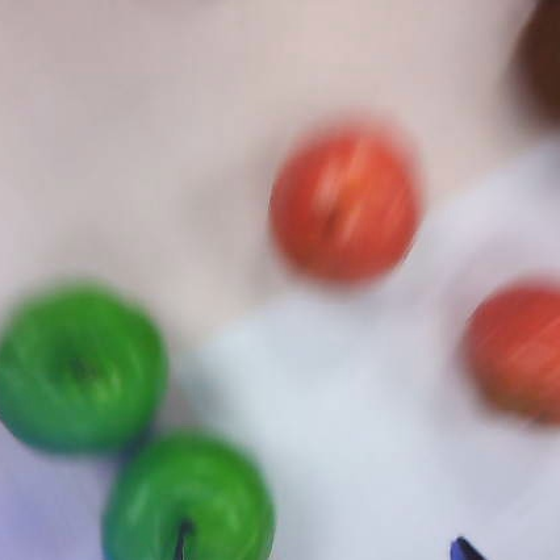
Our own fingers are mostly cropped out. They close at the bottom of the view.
Left of the end effector or right of it, where's the orange-red fruit at (538, 341)?
=> right
400 millimetres forward along the gripper axis — would that still leave it short of the orange-red fruit at (538, 341)? Answer yes or no.
=> no
